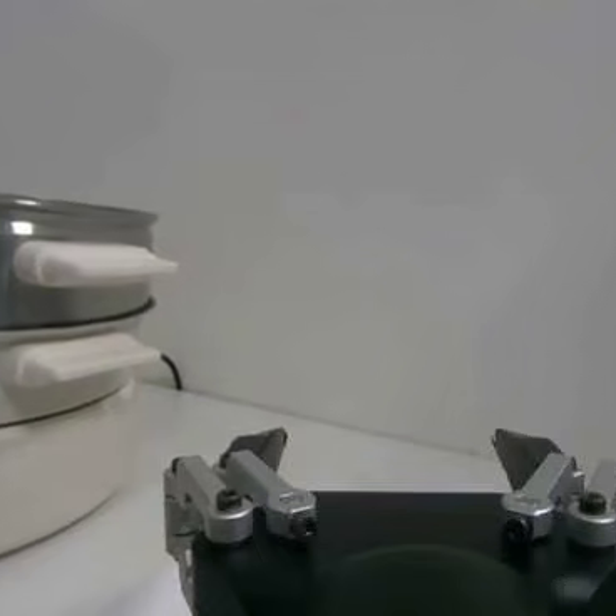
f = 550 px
Estimate the actual length of the white handle at (x=52, y=263).
a: 5 centimetres b: 18 centimetres c: 10 centimetres d: 35 centimetres
c: 10 centimetres
Let me know the depth of the white handle at (x=52, y=263).
a: 45 centimetres b: 30 centimetres c: 70 centimetres d: 19 centimetres
b: 30 centimetres
